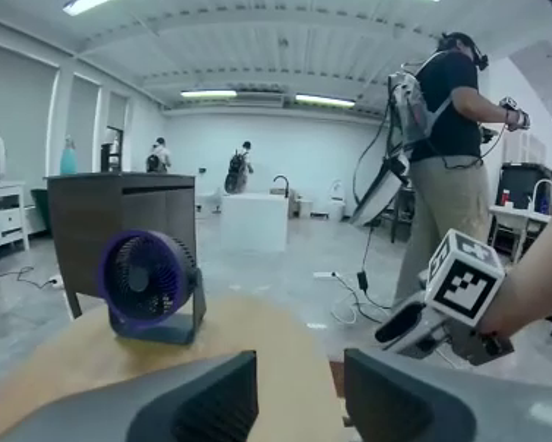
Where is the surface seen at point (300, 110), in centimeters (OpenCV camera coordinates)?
(51.4, -245.1, 462.6)

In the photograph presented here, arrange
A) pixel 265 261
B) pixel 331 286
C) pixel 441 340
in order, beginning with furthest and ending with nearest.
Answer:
pixel 265 261
pixel 331 286
pixel 441 340

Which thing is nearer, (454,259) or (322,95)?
(454,259)

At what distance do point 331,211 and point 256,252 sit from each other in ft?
10.211

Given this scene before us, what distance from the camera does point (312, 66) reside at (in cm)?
339.3

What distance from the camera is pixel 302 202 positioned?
4.986 metres

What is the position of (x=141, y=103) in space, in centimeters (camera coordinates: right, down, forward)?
(-292.9, -258.4, 420.9)

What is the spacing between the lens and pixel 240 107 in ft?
15.446

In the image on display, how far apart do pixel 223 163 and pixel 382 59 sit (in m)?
3.715

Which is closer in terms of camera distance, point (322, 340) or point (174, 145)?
point (322, 340)

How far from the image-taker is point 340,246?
8.889 feet

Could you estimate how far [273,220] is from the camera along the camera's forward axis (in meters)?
2.354

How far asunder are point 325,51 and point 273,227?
2806 mm

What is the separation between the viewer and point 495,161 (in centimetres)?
199.4

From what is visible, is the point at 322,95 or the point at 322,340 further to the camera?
the point at 322,95

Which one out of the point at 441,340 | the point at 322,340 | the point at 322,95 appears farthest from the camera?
the point at 322,95

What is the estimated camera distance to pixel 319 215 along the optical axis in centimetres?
504.4

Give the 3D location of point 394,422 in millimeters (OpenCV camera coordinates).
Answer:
(43, 75, 55)

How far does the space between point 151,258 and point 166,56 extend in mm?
4314

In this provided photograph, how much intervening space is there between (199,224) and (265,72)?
299.9cm

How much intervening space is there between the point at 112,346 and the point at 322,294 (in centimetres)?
134.4

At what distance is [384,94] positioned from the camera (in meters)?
3.740

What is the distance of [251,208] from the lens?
2.359 metres
